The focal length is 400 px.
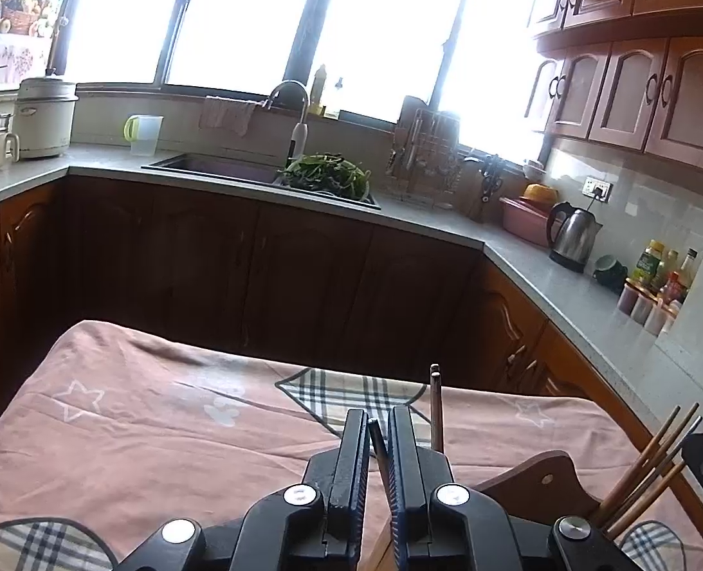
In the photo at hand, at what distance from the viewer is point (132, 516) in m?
0.236

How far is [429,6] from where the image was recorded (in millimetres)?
1555

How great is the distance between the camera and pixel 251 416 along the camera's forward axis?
38.1 cm

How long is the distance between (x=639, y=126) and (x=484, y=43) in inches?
42.39

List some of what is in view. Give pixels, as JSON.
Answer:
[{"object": "thin dark utensil", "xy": [376, 444]}]

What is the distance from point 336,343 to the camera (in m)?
1.339

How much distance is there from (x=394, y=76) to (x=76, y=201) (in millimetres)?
1439

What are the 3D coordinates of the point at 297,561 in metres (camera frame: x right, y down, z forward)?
(-0.011, 0.052, 0.063)

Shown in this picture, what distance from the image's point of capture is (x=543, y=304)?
85.0 centimetres

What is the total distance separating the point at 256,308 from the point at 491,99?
1.490m

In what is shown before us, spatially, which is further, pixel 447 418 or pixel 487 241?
pixel 487 241

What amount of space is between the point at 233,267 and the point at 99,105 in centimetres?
116.8

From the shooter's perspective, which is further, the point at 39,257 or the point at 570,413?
the point at 39,257

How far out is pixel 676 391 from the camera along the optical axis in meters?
0.559

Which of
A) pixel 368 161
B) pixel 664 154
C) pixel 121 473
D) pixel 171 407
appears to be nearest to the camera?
pixel 121 473

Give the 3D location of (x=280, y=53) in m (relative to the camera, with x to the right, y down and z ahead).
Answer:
(-0.345, -1.092, 1.614)

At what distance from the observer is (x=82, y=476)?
24.8 cm

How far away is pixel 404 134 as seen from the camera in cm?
145.4
